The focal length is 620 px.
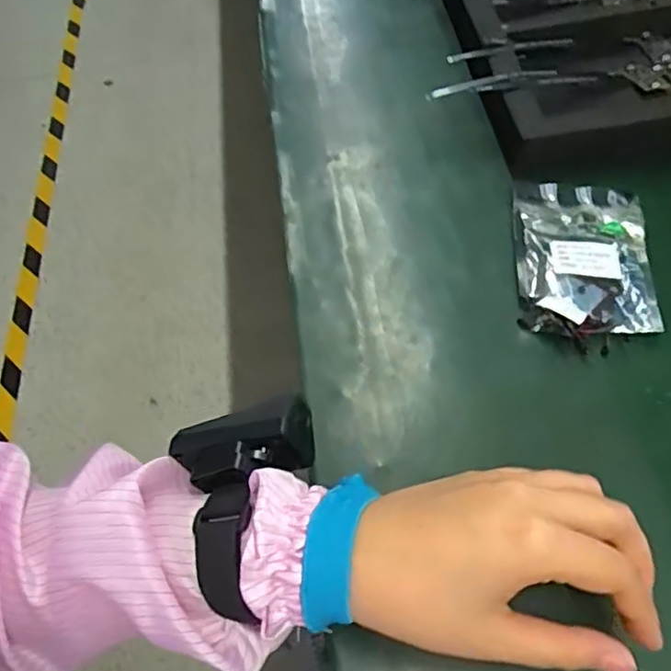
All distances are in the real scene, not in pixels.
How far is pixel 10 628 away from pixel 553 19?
0.575 metres

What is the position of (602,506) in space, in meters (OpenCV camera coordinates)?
(0.109, 0.070, 0.261)

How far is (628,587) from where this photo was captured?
0.804 ft

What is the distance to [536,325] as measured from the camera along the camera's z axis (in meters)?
0.387

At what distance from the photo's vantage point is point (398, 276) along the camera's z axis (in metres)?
0.411

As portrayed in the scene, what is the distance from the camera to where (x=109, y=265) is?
1.392 meters

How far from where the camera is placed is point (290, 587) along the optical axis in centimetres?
24.5

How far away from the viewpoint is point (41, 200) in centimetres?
144.2

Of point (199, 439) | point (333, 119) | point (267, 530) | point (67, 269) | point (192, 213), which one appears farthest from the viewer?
point (192, 213)

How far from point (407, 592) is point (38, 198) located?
1.486 meters

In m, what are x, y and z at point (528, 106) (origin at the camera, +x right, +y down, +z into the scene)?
(0.137, -0.164, 0.458)

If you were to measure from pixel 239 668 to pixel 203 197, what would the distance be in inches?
54.44

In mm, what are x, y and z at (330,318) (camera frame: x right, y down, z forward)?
(-4, -11, 398)

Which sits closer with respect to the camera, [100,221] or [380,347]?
[380,347]

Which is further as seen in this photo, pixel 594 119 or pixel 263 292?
pixel 263 292

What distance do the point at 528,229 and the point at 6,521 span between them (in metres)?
0.360

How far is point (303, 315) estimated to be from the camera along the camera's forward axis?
1.302 feet

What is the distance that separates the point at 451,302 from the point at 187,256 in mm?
1109

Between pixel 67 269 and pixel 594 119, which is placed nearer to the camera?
pixel 594 119

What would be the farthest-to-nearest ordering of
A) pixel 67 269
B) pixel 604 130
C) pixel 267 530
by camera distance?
1. pixel 67 269
2. pixel 604 130
3. pixel 267 530

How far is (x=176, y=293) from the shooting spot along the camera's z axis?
1.344 m

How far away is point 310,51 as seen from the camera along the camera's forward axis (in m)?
0.547

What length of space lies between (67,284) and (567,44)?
3.740ft
